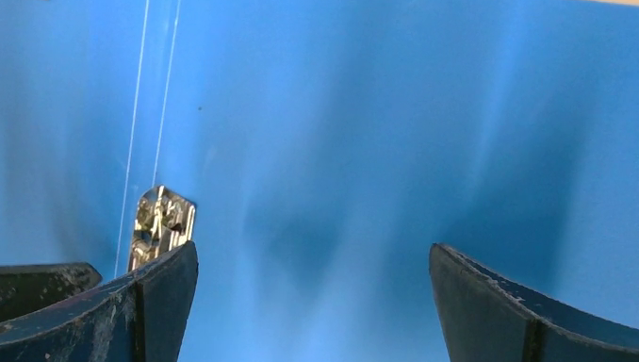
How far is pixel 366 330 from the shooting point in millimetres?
161

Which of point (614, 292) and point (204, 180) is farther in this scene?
point (204, 180)

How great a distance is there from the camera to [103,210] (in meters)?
0.22

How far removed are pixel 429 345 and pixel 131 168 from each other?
16.5 cm

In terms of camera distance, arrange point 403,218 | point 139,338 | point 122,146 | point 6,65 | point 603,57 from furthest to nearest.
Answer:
1. point 6,65
2. point 122,146
3. point 403,218
4. point 603,57
5. point 139,338

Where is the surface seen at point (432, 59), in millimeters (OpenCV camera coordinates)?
(39, -42, 142)

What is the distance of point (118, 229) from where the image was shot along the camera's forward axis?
218mm

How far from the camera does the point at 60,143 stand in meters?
0.23

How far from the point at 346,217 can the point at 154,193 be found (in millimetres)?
103

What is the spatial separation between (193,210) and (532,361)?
0.15 m

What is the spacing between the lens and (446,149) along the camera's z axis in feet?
0.47

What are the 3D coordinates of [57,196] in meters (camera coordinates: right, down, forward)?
(-0.154, 0.009, 0.239)

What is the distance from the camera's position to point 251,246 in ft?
0.60

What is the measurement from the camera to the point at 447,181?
143 mm

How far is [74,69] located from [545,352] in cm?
24.8

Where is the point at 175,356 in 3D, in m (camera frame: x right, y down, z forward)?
(-0.045, 0.055, 0.126)

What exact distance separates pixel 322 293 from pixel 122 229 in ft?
0.39

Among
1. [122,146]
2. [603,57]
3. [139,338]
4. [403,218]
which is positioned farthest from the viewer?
[122,146]

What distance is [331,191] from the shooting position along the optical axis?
6.41 inches

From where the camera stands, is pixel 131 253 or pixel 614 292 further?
pixel 131 253

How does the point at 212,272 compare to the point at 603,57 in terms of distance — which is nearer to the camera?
the point at 603,57

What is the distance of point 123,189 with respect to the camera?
8.41 inches

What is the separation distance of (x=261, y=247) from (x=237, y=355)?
56 mm
